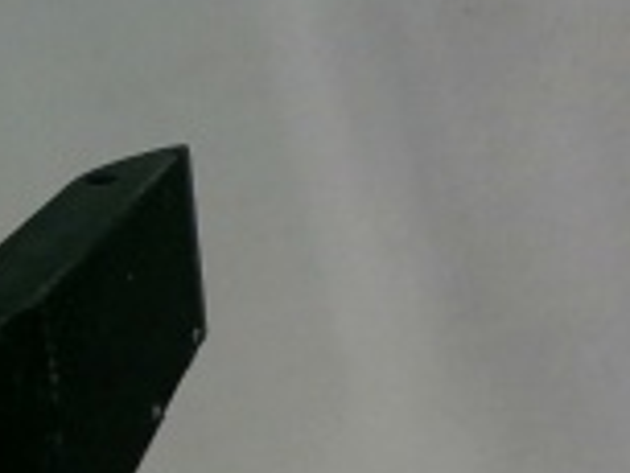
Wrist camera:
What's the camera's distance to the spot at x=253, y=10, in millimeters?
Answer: about 179 mm
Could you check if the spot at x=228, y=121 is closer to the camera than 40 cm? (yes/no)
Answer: yes
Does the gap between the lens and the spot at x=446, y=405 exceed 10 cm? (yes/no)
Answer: yes
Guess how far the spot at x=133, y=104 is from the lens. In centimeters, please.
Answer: about 18.8 cm
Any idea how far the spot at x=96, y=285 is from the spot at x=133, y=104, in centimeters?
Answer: about 11.2 cm
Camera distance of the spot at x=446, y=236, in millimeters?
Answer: about 187 mm
